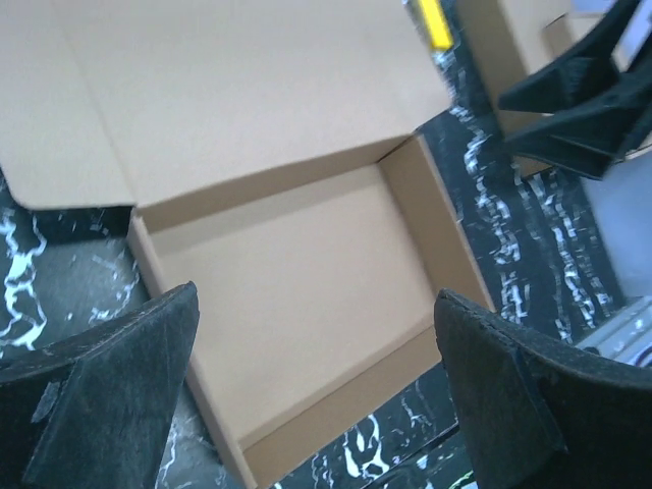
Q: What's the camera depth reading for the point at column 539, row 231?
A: It's 21.0 inches away.
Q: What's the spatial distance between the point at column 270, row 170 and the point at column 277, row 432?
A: ~7.9 inches
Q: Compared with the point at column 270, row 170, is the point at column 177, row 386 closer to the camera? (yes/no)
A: yes
